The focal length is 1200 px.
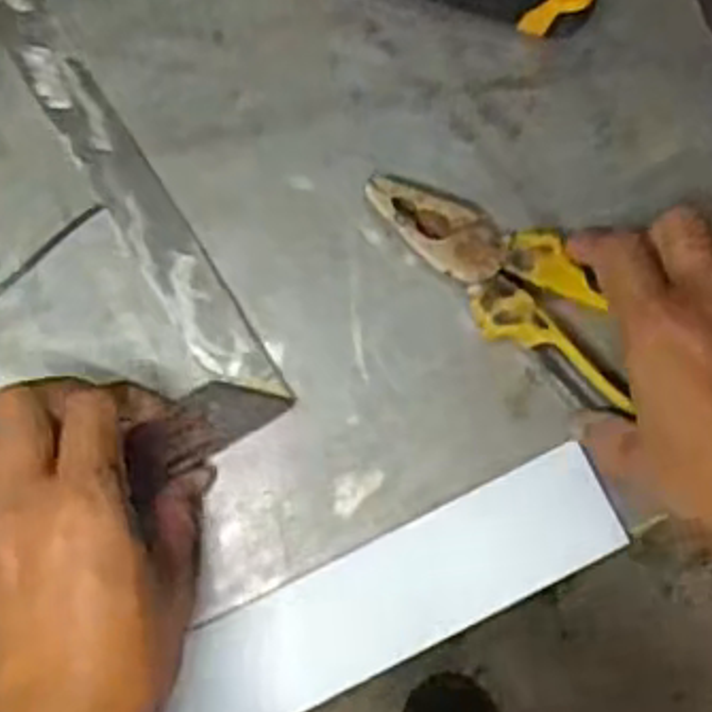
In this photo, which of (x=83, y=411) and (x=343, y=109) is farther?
(x=343, y=109)

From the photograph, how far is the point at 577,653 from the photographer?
4.287ft

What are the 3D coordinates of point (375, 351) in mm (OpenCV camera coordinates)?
(8, -2, 521)

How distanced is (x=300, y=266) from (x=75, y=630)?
184mm

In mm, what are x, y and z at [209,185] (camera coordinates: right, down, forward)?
(-62, -72, 524)

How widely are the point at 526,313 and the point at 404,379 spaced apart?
2.43 inches

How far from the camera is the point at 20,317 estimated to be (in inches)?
20.63

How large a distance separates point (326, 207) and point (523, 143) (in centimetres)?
9.3

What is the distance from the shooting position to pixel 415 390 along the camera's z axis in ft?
1.709

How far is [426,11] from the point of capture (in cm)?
54.0

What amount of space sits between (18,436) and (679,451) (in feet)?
0.795

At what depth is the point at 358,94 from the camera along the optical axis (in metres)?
0.531

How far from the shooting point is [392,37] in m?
0.536

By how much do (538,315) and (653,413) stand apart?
0.299 ft

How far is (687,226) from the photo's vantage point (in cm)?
46.6

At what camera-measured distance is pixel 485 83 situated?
1.764ft

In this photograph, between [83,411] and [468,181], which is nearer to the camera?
[83,411]

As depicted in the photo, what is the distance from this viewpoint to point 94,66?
53.3 centimetres

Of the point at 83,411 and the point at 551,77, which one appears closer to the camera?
the point at 83,411

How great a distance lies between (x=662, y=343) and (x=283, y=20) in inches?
9.13

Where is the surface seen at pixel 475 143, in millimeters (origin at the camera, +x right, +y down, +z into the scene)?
(53, -94, 534)
